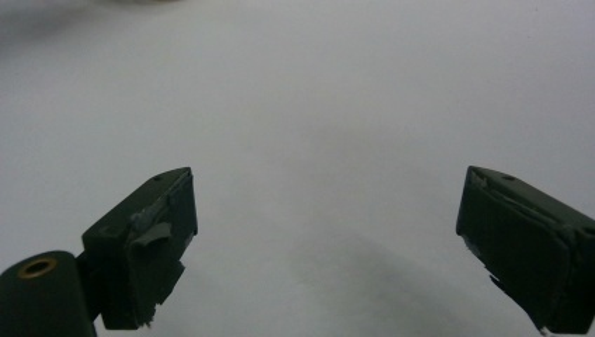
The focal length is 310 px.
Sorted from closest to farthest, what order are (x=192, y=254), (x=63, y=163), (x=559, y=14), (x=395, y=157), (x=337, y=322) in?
(x=337, y=322) → (x=192, y=254) → (x=395, y=157) → (x=63, y=163) → (x=559, y=14)

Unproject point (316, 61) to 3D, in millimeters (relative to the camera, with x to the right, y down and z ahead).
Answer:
(14, -76, 218)

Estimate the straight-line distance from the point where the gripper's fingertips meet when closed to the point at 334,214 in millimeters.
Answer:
37

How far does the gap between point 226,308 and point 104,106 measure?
17.0cm

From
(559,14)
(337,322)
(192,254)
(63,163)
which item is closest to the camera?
(337,322)

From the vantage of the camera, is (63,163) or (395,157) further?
(63,163)

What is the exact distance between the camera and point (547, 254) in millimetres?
60

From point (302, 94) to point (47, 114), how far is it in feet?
0.59

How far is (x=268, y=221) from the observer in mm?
146

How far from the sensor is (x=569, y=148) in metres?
0.15

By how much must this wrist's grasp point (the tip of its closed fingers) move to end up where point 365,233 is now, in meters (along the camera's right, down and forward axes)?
(0.022, 0.023, 0.025)

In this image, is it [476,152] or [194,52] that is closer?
[476,152]

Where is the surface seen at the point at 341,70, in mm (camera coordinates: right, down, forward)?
(31, -67, 209)

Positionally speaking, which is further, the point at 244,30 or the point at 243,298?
the point at 244,30

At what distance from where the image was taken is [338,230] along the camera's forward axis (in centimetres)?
14.0

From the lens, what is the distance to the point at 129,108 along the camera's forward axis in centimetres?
20.7

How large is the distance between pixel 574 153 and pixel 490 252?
12.1 centimetres

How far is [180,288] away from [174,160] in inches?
2.92

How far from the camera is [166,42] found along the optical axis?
254 millimetres

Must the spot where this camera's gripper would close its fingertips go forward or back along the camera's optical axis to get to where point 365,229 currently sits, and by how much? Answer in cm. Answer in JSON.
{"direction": "forward", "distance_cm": 2.7}

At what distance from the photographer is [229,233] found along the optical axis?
0.14 metres

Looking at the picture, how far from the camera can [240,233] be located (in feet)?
0.47

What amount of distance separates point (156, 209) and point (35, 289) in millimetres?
26

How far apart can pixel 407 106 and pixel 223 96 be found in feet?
0.39

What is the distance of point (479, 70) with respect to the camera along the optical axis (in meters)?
0.20

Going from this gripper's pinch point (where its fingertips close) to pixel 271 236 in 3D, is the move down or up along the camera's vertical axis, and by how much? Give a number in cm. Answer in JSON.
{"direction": "down", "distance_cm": 2.5}

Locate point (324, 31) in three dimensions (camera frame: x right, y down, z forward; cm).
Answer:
(2.2, -10.8, 24.0)
